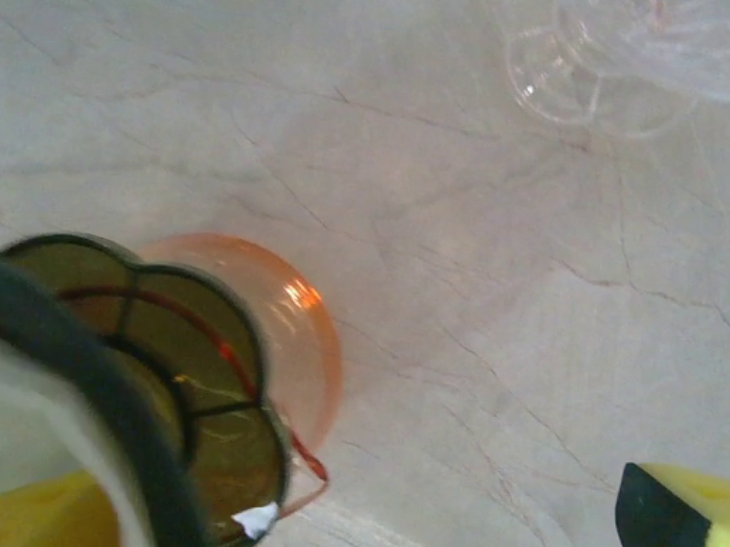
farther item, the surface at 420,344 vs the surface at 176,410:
surface at 420,344
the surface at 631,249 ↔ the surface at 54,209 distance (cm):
23.1
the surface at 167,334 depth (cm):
13.1
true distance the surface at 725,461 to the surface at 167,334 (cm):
22.4
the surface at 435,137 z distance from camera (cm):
22.0
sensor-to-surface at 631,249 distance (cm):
22.0
